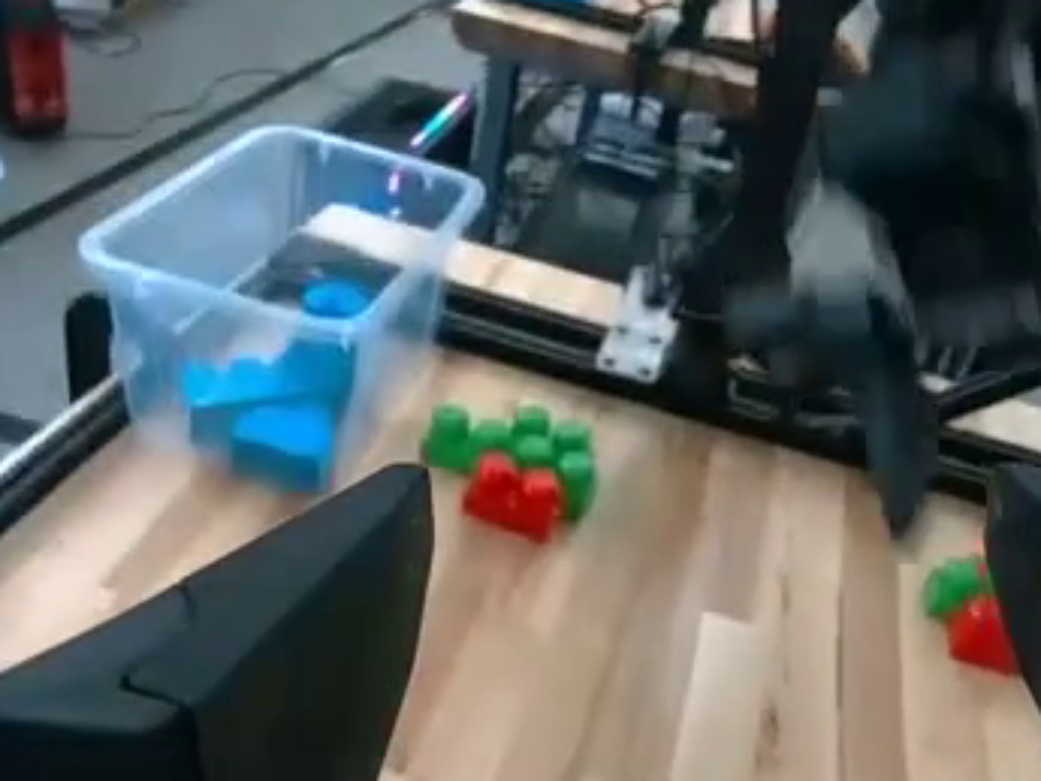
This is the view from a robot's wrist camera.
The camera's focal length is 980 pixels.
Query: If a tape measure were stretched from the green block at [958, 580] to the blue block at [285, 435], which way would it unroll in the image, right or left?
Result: left
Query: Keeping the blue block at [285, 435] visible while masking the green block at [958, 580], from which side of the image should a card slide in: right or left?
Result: right
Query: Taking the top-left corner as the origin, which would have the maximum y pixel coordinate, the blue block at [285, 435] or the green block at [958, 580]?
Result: the green block
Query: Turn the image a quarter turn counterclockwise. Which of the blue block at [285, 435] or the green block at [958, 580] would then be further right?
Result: the green block
